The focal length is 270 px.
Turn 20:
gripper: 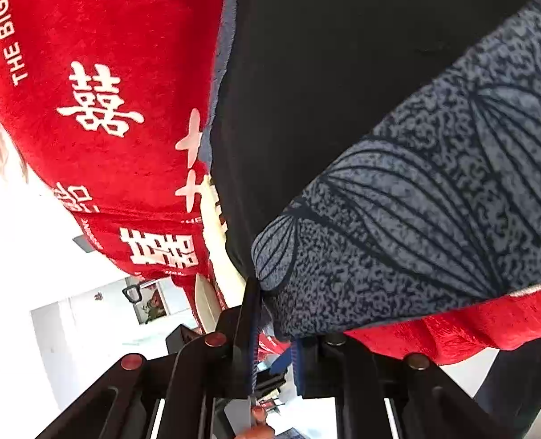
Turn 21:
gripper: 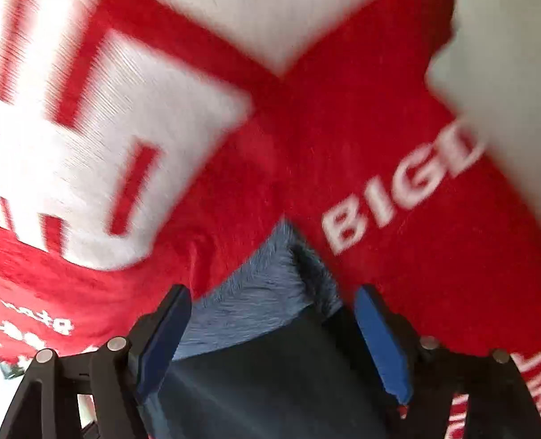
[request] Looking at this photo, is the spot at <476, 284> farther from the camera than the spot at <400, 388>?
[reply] yep
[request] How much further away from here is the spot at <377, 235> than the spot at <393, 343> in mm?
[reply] 77 mm
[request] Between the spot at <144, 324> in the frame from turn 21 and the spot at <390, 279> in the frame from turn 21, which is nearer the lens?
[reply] the spot at <144, 324> in the frame from turn 21
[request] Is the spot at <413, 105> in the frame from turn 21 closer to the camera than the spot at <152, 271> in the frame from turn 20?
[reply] yep
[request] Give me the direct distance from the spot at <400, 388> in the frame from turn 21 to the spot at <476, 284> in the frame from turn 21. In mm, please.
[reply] 89 mm
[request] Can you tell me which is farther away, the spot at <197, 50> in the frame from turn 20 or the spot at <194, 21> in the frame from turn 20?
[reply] the spot at <197, 50> in the frame from turn 20
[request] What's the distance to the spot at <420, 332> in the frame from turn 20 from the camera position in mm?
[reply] 159 mm
